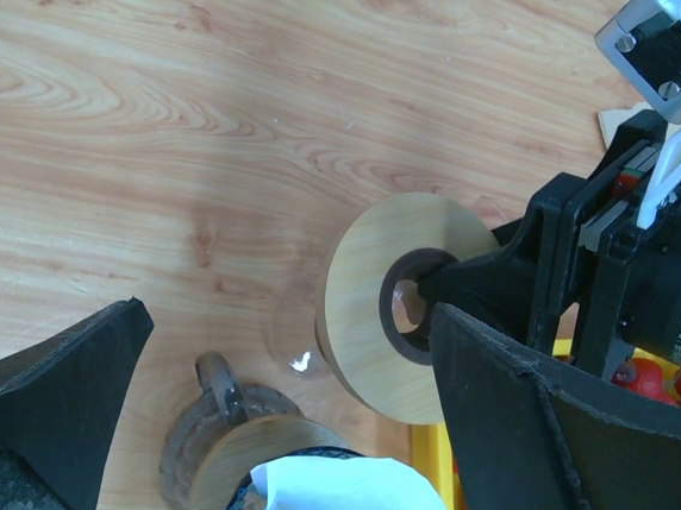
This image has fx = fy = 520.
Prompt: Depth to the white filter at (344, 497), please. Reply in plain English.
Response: The image puts the white filter at (344, 497) at a depth of 0.204 m.

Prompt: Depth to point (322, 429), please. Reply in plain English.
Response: The image puts point (322, 429) at a depth of 0.284 m.

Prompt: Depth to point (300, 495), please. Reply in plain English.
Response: The image puts point (300, 495) at a depth of 0.200 m.

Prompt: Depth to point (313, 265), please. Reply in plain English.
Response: The image puts point (313, 265) at a depth of 0.407 m.

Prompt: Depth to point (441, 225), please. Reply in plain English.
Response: The image puts point (441, 225) at a depth of 0.282 m.

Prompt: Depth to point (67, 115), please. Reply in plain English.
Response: The image puts point (67, 115) at a depth of 0.345 m.

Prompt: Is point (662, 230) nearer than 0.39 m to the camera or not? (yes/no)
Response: yes

